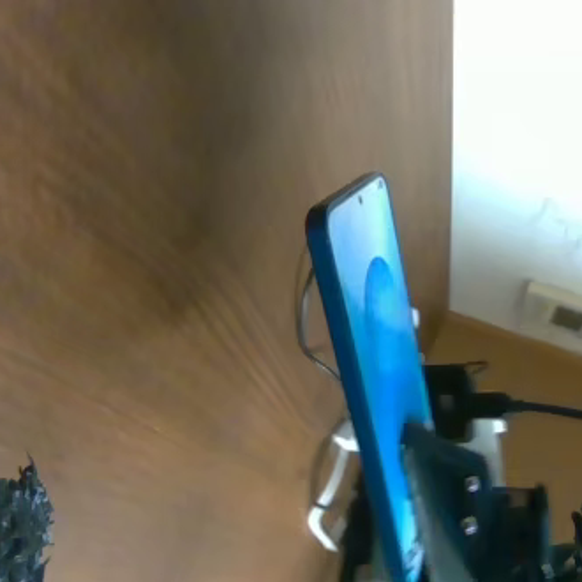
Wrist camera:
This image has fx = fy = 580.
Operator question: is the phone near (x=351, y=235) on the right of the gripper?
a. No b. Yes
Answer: b. Yes
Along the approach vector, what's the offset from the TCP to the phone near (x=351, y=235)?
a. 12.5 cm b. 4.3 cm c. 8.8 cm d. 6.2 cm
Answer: a. 12.5 cm
